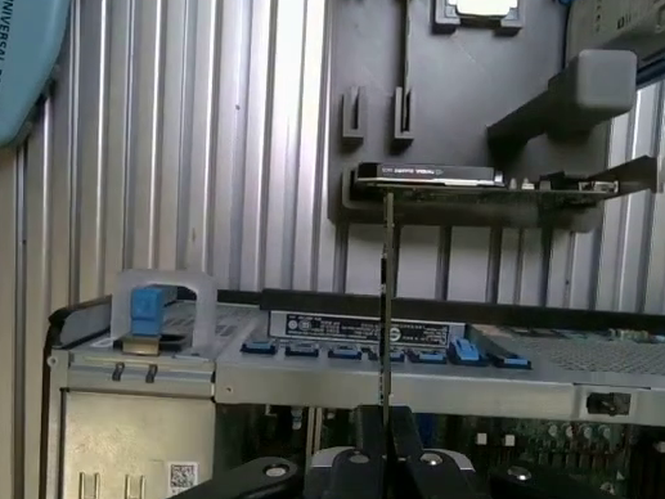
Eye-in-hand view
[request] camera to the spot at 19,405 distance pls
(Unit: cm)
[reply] 37.9 cm
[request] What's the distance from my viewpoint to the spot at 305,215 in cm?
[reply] 38.3 cm
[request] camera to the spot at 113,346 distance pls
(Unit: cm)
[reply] 22.8 cm
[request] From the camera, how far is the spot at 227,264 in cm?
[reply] 38.1 cm
